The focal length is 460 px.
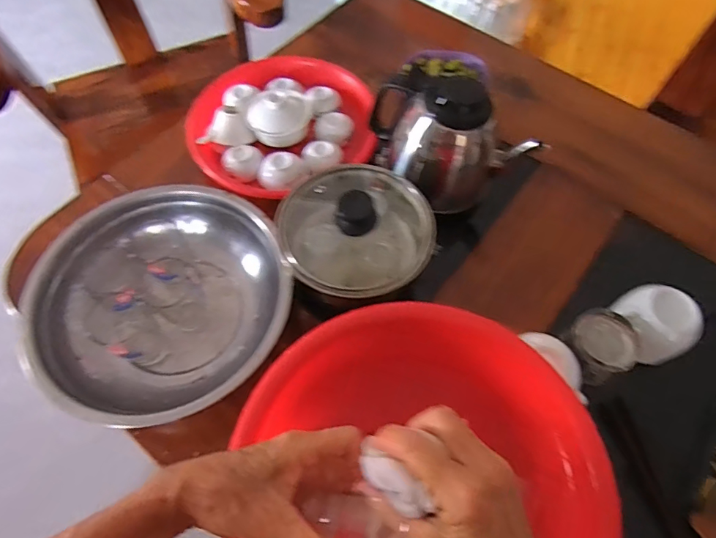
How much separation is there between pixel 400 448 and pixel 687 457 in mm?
388

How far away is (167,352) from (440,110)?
0.40 metres

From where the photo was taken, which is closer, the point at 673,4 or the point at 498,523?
the point at 498,523

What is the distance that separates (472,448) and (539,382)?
0.18 meters

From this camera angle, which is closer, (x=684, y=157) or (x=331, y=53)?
(x=684, y=157)

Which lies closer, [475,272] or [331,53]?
[475,272]

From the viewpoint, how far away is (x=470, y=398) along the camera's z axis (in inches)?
17.97

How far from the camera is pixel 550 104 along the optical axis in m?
0.66

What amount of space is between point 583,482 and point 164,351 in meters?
0.43

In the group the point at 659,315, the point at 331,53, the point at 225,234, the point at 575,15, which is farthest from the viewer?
the point at 575,15

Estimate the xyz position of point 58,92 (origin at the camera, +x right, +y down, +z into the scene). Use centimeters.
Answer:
(-73.7, -43.4, 114.0)

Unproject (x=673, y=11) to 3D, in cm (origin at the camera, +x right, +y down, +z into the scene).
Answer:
(89.4, -72.8, 131.0)

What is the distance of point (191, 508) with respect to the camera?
10.92 inches

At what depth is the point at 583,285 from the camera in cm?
64.0

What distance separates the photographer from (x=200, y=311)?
53.0cm

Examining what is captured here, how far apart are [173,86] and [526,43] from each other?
116.5 cm

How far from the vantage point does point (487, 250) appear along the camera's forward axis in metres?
0.58

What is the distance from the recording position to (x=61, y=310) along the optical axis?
47.9 centimetres

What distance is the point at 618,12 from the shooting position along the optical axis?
4.613 feet

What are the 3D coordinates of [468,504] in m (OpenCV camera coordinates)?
(0.060, 0.127, 0.250)

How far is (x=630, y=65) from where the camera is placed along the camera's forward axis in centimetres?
142.4

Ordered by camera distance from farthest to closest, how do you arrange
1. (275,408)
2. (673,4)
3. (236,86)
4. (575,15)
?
(575,15) → (673,4) → (236,86) → (275,408)

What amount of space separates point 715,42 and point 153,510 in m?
1.11
